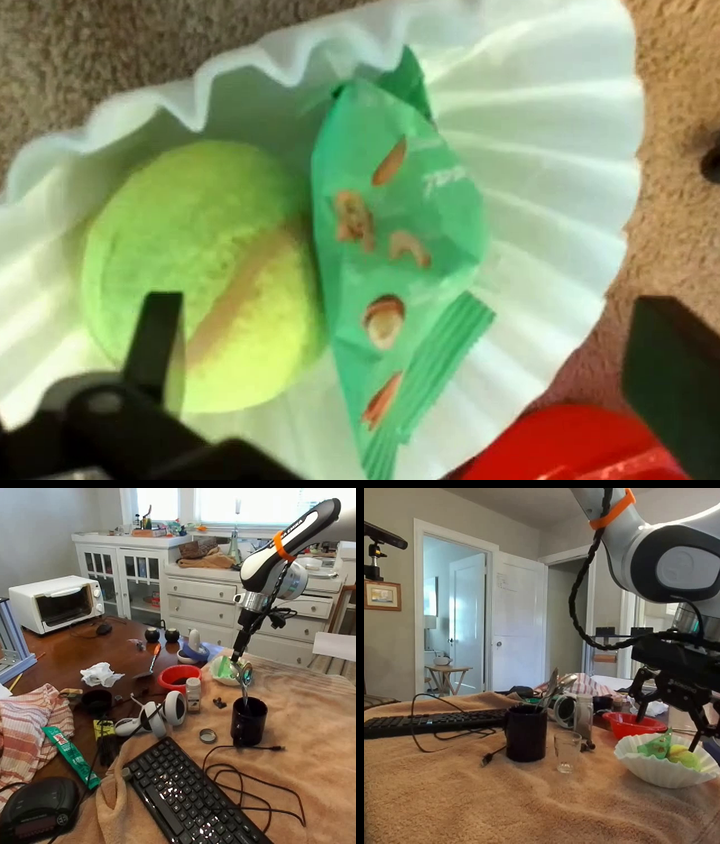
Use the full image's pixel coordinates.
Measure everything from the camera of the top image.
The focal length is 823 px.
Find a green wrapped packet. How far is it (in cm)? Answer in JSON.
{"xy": [387, 222], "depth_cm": 17.4}
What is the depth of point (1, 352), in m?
0.18
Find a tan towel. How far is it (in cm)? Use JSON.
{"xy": [684, 8], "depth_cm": 23.5}
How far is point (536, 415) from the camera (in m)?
0.30
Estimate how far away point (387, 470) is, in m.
0.18
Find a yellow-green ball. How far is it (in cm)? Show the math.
Position in the image: (207, 234)
Edge pixels: (179, 147), (214, 412)
Span in the image = √((214 − 179)² + (412 − 147)²) = 267 px
Actual span ≈ 5.9 cm
Distance = focal length × actual span / span in the image = 823 × 5.9 / 267 = 18.2 cm
